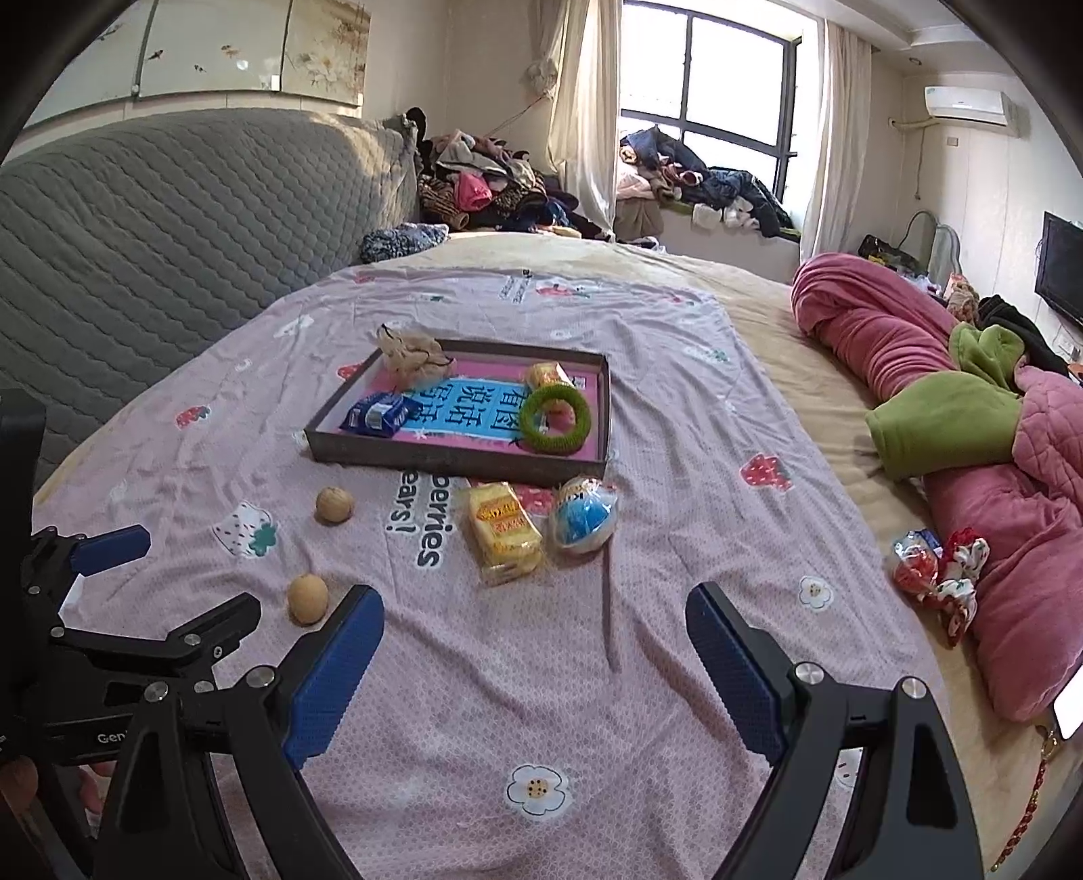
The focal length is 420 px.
direction to move the yellow snack at (509, 542) to reach the grey quilted cushion at (257, 227), left or right: left
the grey quilted cushion at (257, 227) is the destination; in depth from the camera, the yellow snack at (509, 542) goes farther
Along the image's vertical axis, the grey quilted cushion at (257, 227) is displaced from the yellow snack at (509, 542) in this direction: up.
